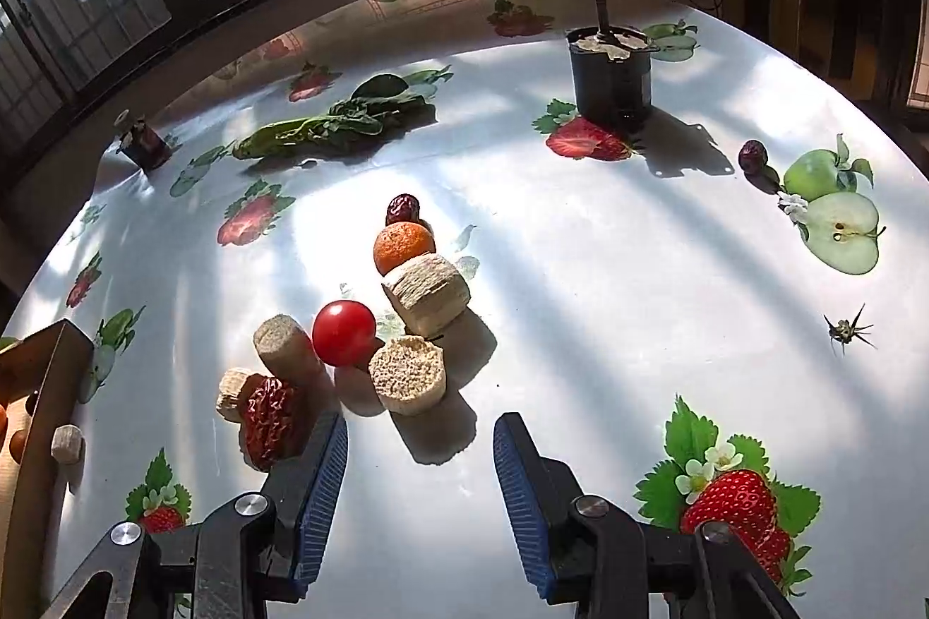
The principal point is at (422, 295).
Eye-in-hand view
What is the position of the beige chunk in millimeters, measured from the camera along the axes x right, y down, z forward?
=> (-3, 26, 174)
